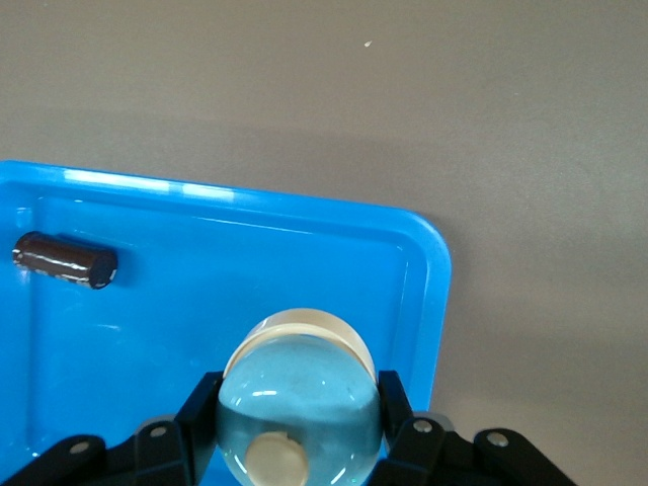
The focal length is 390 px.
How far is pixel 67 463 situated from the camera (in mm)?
97

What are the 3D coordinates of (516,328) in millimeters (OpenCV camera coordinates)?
(126, 55, 257)

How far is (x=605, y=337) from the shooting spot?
0.25 meters

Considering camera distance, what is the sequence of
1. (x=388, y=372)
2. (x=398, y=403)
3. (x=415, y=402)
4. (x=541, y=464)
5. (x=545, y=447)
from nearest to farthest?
(x=541, y=464) < (x=398, y=403) < (x=388, y=372) < (x=415, y=402) < (x=545, y=447)

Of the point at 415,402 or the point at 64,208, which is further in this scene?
the point at 64,208

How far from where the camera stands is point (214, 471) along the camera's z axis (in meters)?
0.30

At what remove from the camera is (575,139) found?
240 mm

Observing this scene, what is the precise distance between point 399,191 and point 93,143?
228 millimetres

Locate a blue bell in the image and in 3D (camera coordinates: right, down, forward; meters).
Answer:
(300, 400), at (-0.008, 0.047, 0.119)

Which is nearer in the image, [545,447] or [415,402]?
[415,402]

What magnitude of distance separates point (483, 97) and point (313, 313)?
0.605 ft

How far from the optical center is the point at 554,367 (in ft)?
0.84

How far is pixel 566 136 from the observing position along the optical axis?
0.790ft

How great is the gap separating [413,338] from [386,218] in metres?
0.08

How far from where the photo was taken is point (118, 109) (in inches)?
11.20

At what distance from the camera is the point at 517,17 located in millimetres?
239

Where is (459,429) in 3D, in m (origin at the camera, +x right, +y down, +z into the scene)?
(0.092, 0.129, 0.270)

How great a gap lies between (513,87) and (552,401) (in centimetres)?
20.6
